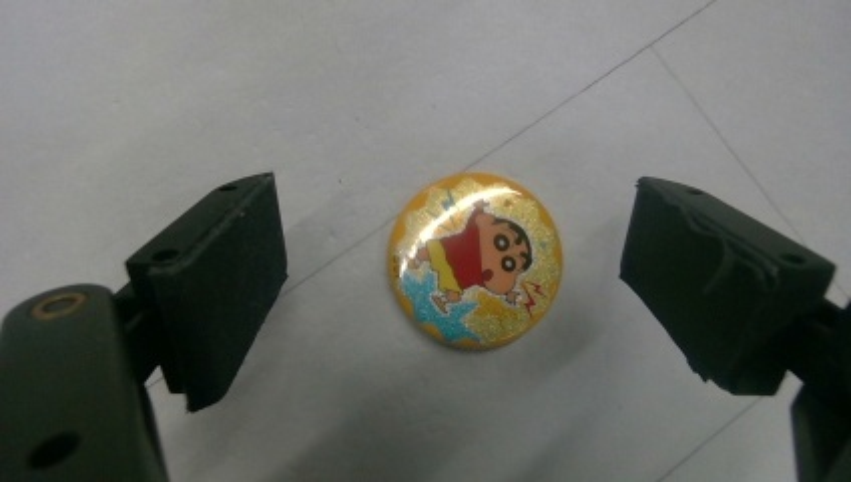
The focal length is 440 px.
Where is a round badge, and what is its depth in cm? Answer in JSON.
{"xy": [474, 252], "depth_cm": 10.8}
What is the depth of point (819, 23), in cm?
12.4
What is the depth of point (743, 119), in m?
0.121
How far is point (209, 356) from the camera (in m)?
0.071
